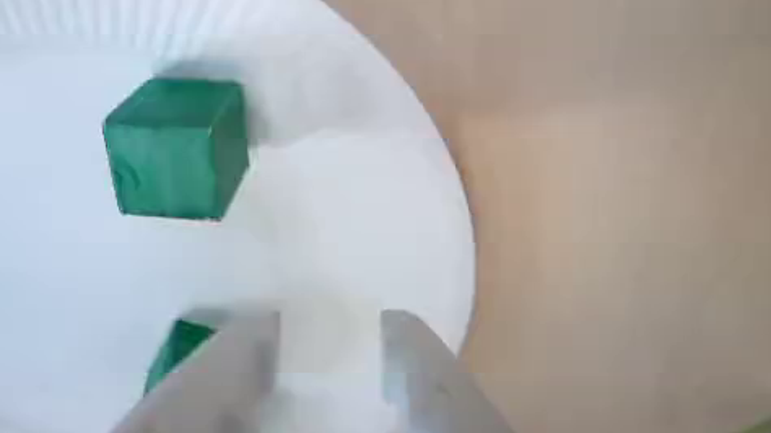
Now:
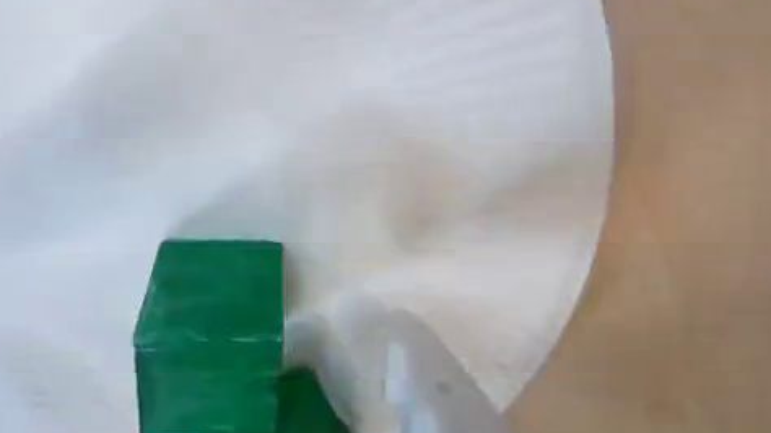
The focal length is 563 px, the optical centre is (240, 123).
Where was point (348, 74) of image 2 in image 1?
[275, 283]
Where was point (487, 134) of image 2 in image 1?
[342, 344]
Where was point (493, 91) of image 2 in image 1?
[353, 324]
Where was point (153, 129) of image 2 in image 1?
[145, 273]
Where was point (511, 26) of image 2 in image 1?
[374, 295]
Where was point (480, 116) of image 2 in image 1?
[342, 333]
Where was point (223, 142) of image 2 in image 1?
[185, 294]
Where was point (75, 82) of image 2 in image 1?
[109, 233]
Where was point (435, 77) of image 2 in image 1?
[324, 303]
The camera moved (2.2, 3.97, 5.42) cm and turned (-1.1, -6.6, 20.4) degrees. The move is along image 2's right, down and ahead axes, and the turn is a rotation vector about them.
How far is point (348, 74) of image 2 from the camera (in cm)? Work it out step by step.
Same point in image 1: (275, 283)
Lens distortion: small
With the camera's turn undone = (275, 283) rotated by (1.1, 6.6, -20.4) degrees = (392, 241)
Disparity in y = 241 - 74 = 167 px
Pixels from centre = 241 - 123 = 118 px
Depth = (focal length · move down - pixels from centre · move ahead) / disparity = (563 · 3.97 - 118 · 5.42) / 167 = (2235.11 - 639.56) / 167 = 1595.55 / 167 = 9.6 cm
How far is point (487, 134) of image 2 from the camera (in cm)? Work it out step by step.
Same point in image 1: (342, 344)
Lens distortion: small
With the camera's turn undone = (342, 344) rotated by (1.1, 6.6, -20.4) degrees = (480, 277)
Disparity in y = 277 - 134 = 143 px
Pixels from centre = 277 - 123 = 154 px
Depth = (focal length · move down - pixels from centre · move ahead) / disparity = (563 · 3.97 - 154 · 5.42) / 143 = (2235.11 - 834.68) / 143 = 1400.43 / 143 = 9.8 cm
